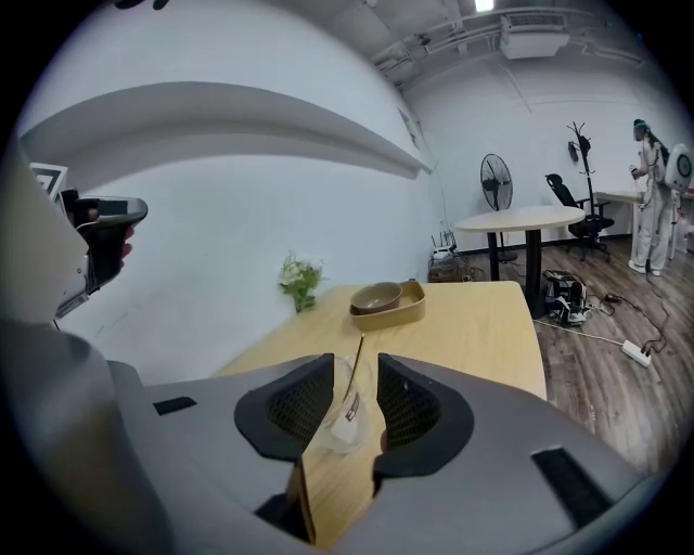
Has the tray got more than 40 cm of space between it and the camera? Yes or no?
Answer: No.
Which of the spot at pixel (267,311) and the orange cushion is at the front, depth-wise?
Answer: No orange cushion in view.
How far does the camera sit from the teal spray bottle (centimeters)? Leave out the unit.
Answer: Teal spray bottle not found.
